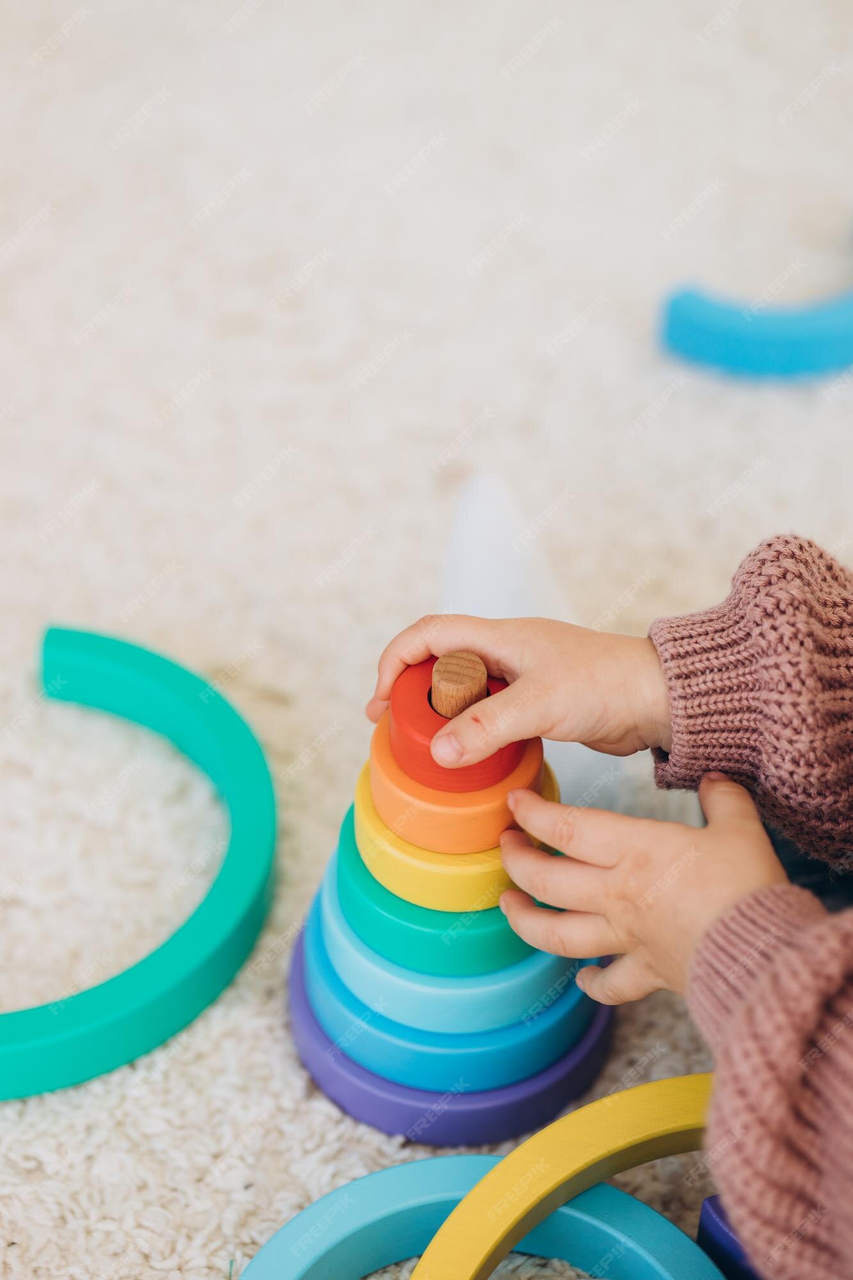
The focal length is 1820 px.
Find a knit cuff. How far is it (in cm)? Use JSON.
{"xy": [708, 696], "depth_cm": 59.1}
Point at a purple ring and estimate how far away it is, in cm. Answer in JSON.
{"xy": [442, 1106], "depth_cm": 62.0}
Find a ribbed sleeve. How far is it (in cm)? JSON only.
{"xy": [770, 692], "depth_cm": 57.8}
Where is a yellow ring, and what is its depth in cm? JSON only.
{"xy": [427, 864], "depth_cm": 58.9}
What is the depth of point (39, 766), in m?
0.747
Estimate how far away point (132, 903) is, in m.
0.701
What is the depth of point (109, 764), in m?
0.749
